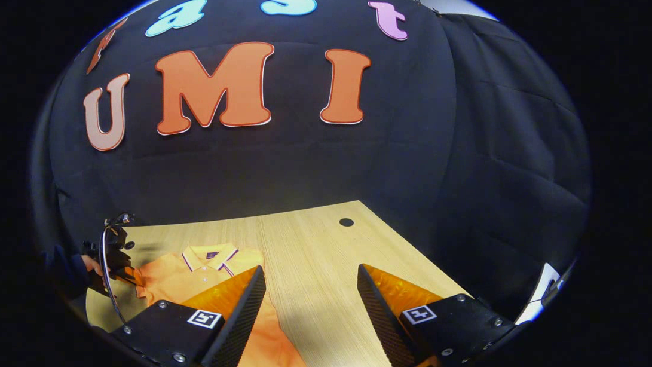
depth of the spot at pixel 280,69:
445 millimeters
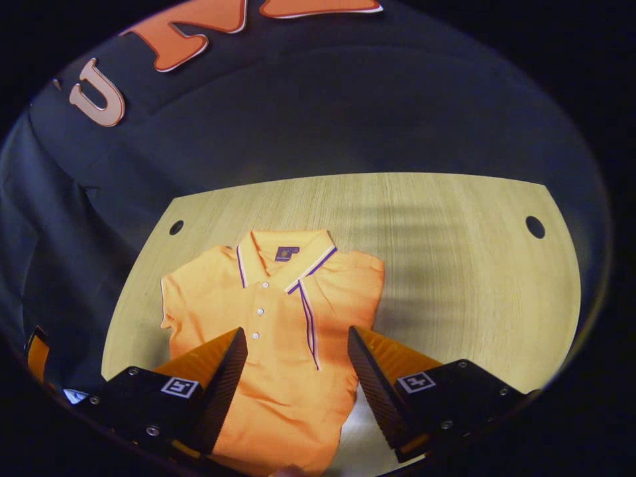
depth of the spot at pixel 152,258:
442 millimeters
